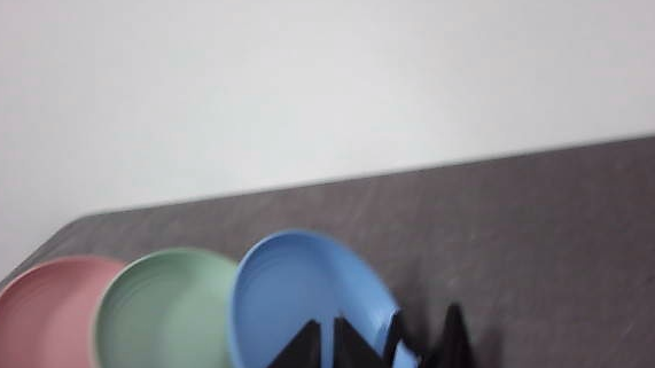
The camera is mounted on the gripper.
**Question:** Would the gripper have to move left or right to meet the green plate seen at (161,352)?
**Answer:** left

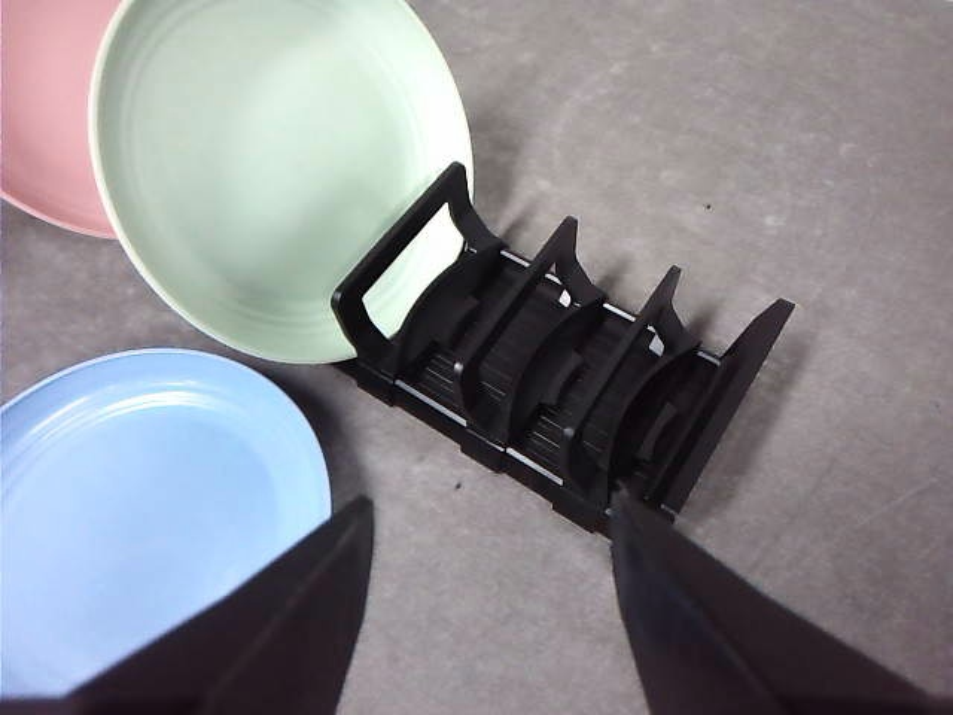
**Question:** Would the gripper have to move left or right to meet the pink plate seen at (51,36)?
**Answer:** left

